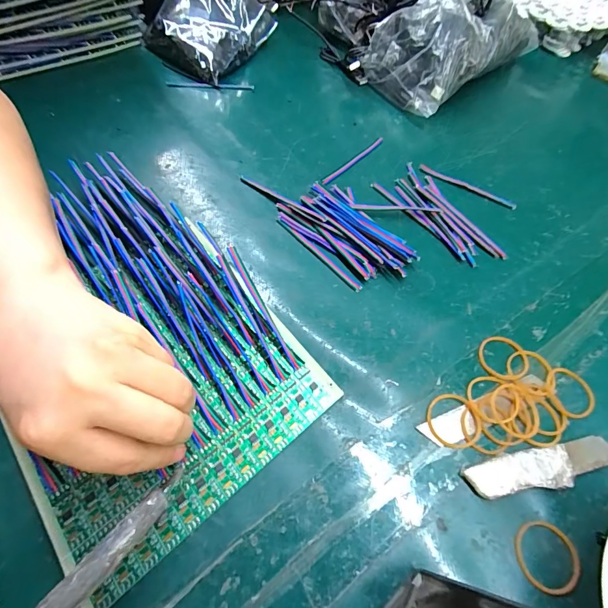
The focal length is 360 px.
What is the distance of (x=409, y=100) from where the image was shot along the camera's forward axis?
0.392 m

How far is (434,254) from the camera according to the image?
303mm

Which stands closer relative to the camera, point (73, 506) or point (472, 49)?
point (73, 506)

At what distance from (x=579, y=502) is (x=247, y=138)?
395 mm

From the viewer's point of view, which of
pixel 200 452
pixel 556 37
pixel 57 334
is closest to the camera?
pixel 57 334

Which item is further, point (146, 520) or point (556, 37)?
point (556, 37)

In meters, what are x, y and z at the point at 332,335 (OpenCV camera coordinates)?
(0.021, 0.022, 0.262)

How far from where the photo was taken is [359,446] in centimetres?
22.7

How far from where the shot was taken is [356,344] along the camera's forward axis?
25.9cm

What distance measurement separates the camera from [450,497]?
215mm

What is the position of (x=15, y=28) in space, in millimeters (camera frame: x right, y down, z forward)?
(-304, -293, 381)

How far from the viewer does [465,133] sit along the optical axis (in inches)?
15.09

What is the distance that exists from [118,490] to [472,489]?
20.0 centimetres

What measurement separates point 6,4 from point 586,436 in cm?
62.2

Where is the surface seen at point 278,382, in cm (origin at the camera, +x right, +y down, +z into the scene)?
(-1.6, 5.1, 24.4)

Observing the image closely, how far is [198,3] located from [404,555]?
56.0 cm

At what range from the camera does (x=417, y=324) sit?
26.9 centimetres

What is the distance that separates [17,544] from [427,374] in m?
0.247

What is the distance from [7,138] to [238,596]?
30.8cm

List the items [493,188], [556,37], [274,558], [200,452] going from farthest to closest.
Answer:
[556,37], [493,188], [200,452], [274,558]

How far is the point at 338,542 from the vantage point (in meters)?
0.204

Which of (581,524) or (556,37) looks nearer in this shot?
(581,524)

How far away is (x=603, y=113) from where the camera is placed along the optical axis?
421 mm
